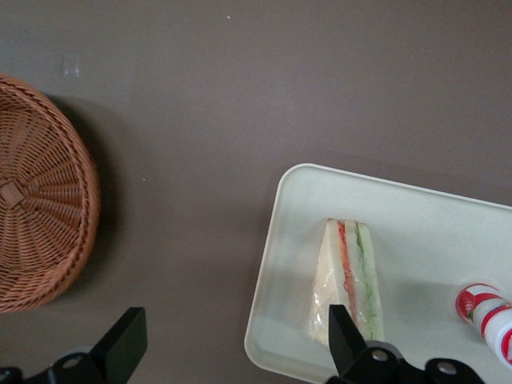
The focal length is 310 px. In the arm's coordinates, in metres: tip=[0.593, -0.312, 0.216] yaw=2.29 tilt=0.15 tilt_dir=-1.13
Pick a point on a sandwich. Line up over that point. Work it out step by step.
Sandwich: at (350, 280)
Where the gripper would land: (273, 218)
Gap right in the picture ≈ 0.080 m
Gap up in the picture ≈ -0.048 m
Picture right, in the arm's axes = (cos(yaw), sin(yaw)) = (cos(2.29), sin(2.29)) = (-0.659, 0.752)
Picture up, in the arm's axes = (-sin(yaw), cos(yaw)) = (-0.752, -0.659)
Move = gap right × picture right + gap up × picture up = 0.080 × (-0.659, 0.752) + (-0.048) × (-0.752, -0.659) = (-0.017, 0.092) m
Goal = tip + move = (0.593, -0.312) + (-0.017, 0.092) = (0.576, -0.220) m
Length of the move = √((-0.017)² + 0.092²) = 0.094 m
Lined up already (within 0.02 m)? 0.094 ≥ 0.02, so no
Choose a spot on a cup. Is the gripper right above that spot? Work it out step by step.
Cup: at (487, 313)
Where the gripper would land: (273, 218)
Gap right in the picture ≈ 0.210 m
Gap up in the picture ≈ -0.079 m
Picture right, in the arm's axes = (cos(yaw), sin(yaw)) = (cos(2.29), sin(2.29)) = (-0.659, 0.752)
Picture up, in the arm's axes = (-sin(yaw), cos(yaw)) = (-0.752, -0.659)
Move = gap right × picture right + gap up × picture up = 0.210 × (-0.659, 0.752) + (-0.079) × (-0.752, -0.659) = (-0.079, 0.210) m
Goal = tip + move = (0.593, -0.312) + (-0.079, 0.210) = (0.514, -0.102) m
Length of the move = √((-0.079)² + 0.210²) = 0.224 m
Lined up (within 0.02 m)? 0.224 ≥ 0.02, so no
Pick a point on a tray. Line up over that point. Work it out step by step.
Tray: at (432, 232)
Where the gripper would land: (273, 218)
Gap right in the picture ≈ 0.182 m
Gap up in the picture ≈ -0.016 m
Picture right, in the arm's axes = (cos(yaw), sin(yaw)) = (cos(2.29), sin(2.29)) = (-0.659, 0.752)
Picture up, in the arm's axes = (-sin(yaw), cos(yaw)) = (-0.752, -0.659)
Move = gap right × picture right + gap up × picture up = 0.182 × (-0.659, 0.752) + (-0.016) × (-0.752, -0.659) = (-0.108, 0.147) m
Goal = tip + move = (0.593, -0.312) + (-0.108, 0.147) = (0.485, -0.165) m
Length of the move = √((-0.108)² + 0.147²) = 0.182 m
Lined up already (within 0.02 m)? 0.182 ≥ 0.02, so no
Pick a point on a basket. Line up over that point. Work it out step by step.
Basket: at (40, 196)
Where the gripper would land: (273, 218)
Gap right in the picture ≈ -0.311 m
Gap up in the picture ≈ 0.025 m
Picture right, in the arm's axes = (cos(yaw), sin(yaw)) = (cos(2.29), sin(2.29)) = (-0.659, 0.752)
Picture up, in the arm's axes = (-sin(yaw), cos(yaw)) = (-0.752, -0.659)
Move = gap right × picture right + gap up × picture up = -0.311 × (-0.659, 0.752) + 0.025 × (-0.752, -0.659) = (0.186, -0.250) m
Goal = tip + move = (0.593, -0.312) + (0.186, -0.250) = (0.779, -0.562) m
Length of the move = √(0.186² + (-0.250)²) = 0.312 m
Lined up already (within 0.02 m)? 0.312 ≥ 0.02, so no
